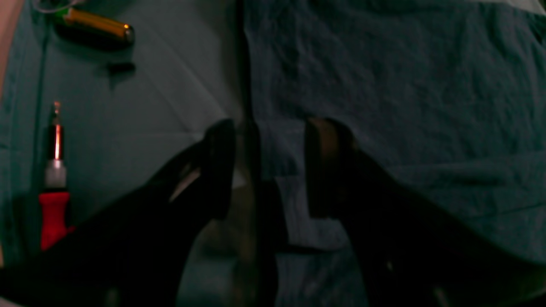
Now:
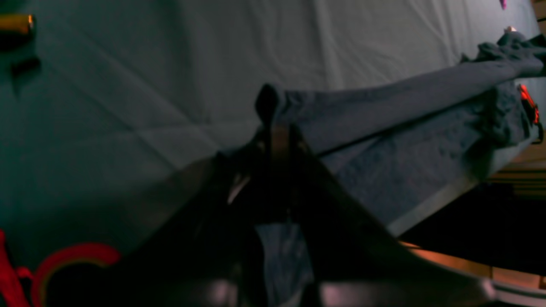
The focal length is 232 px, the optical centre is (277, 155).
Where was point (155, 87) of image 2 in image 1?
[214, 95]
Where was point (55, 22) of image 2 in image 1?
[151, 37]
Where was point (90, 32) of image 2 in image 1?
[174, 46]
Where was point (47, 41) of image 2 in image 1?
[143, 51]
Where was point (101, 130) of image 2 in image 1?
[163, 127]
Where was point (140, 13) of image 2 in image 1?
[217, 31]
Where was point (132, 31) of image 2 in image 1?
[207, 46]
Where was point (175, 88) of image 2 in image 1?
[232, 98]
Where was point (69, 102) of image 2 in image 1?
[146, 100]
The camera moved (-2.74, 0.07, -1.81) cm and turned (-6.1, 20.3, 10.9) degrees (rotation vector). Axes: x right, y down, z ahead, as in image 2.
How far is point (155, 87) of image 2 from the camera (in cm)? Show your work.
Match in image 1: (214, 95)
Lens distortion: small
With the camera's turn undone = (214, 95) rotated by (6.1, -20.3, -10.9) degrees = (91, 78)
Shift in x = 91 - 155 = -64 px
Pixels from centre = 91 - 277 = -186 px
Depth = (focal length * move right - pixels from centre * move ahead) / shift = (232 * (-2.74) - (-186) * (-1.81)) / (-64) = (-635.68 - 336.66) / (-64) = -972.34 / (-64) = 15.2 cm
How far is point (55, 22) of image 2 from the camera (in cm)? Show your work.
Match in image 1: (151, 37)
Lens distortion: too large to triangulate
Depth ≈ 13.0 cm
